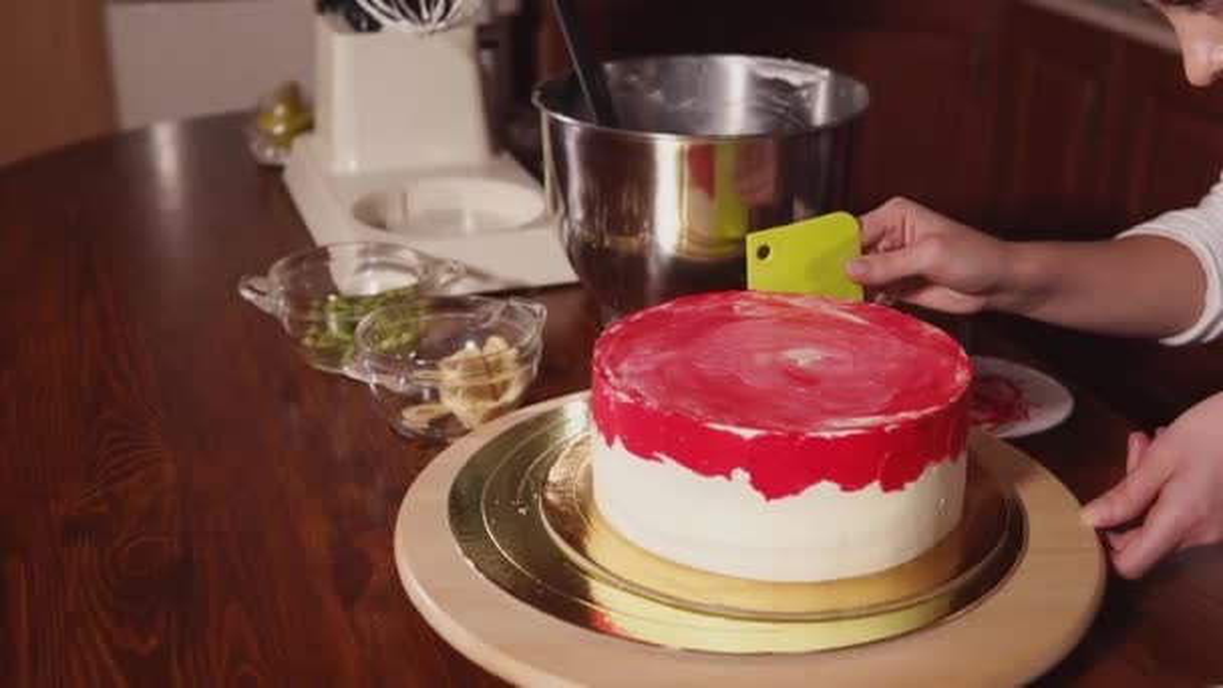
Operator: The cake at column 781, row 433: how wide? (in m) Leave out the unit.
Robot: 0.19
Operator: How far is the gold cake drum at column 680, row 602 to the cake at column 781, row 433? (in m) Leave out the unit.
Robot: 0.10
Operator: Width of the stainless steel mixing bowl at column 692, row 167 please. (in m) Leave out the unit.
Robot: 0.21
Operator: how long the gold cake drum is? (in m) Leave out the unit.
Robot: 0.28
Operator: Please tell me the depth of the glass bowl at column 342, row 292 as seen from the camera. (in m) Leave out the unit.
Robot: 1.55
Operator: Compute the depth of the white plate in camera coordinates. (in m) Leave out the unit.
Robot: 1.38
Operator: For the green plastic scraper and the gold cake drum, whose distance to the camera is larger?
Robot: green plastic scraper
